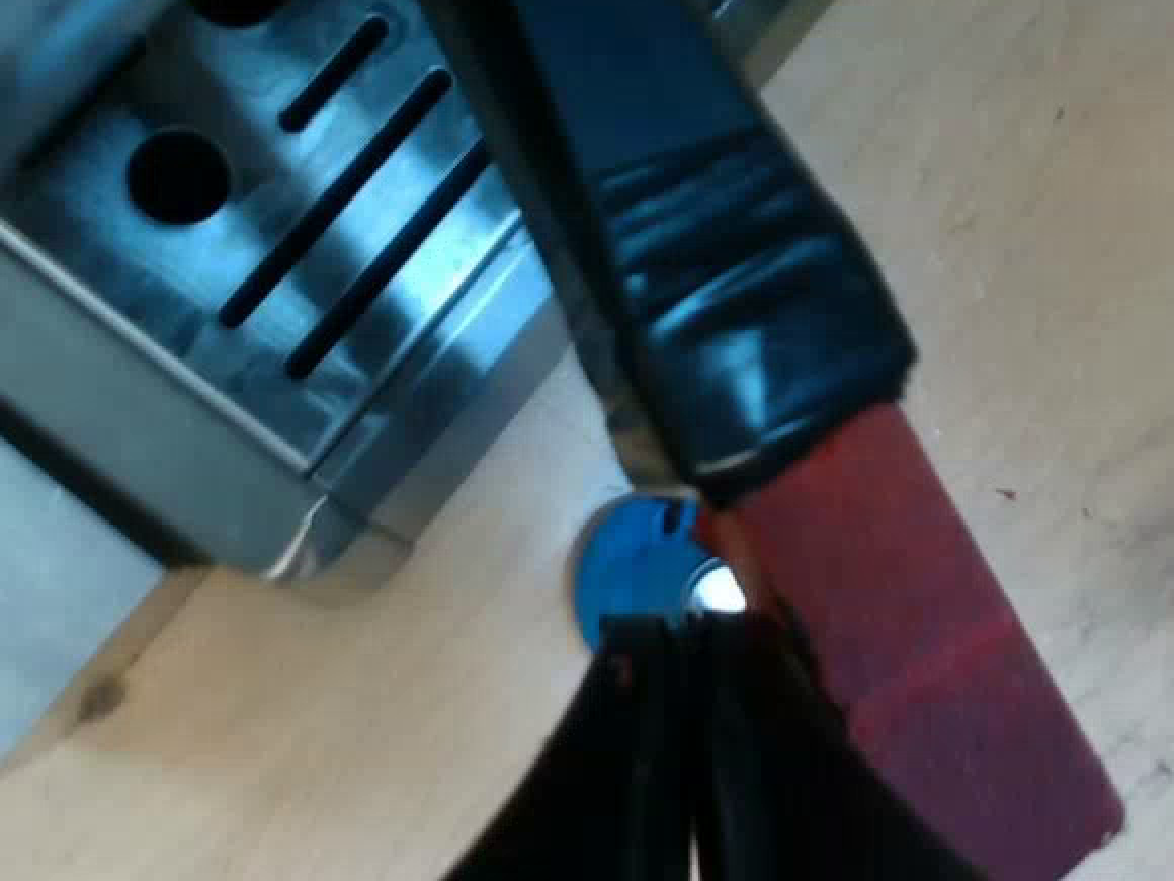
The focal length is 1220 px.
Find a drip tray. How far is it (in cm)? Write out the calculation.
Position in the image: (290, 314)
Edges: (95, 87), (479, 453)
Span in pixels = √((479 - 95)² + (453 - 87)²) = 530 px
Physical span ≈ 10.1 cm
Depth = focal length · physical span / span in pixels = 1220 · 10.1 / 530 = 23.2 cm
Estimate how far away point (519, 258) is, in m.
0.243
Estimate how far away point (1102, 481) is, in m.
0.322
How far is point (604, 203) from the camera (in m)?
0.117
